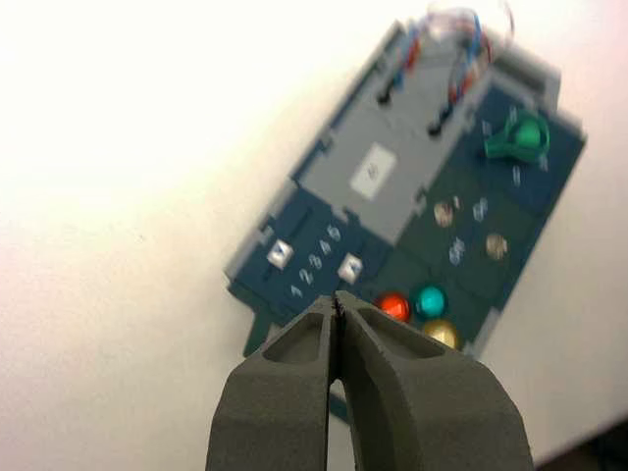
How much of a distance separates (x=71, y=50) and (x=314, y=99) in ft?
0.94

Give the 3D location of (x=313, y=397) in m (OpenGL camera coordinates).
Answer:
(0.000, -0.029, -0.075)

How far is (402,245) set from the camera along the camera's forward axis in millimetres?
376

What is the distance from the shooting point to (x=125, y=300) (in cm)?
42.3

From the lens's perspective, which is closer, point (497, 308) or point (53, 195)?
point (497, 308)

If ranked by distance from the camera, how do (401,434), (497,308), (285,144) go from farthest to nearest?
1. (285,144)
2. (497,308)
3. (401,434)

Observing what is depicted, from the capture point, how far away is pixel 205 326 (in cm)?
42.5

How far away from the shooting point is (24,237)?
427mm

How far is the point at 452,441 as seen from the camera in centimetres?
6.9

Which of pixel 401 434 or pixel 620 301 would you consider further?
pixel 620 301

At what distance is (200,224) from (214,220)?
0.049 feet

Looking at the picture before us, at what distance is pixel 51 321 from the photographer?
41.1 centimetres

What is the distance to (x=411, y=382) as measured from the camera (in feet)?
0.26

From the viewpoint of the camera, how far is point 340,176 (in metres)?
0.39

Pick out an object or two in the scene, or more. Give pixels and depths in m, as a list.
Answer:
- box [411,196]: 0.389 m

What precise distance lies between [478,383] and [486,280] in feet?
1.06

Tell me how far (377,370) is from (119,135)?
0.46 metres

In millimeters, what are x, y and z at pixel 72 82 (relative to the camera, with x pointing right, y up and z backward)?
(-273, 173, -473)
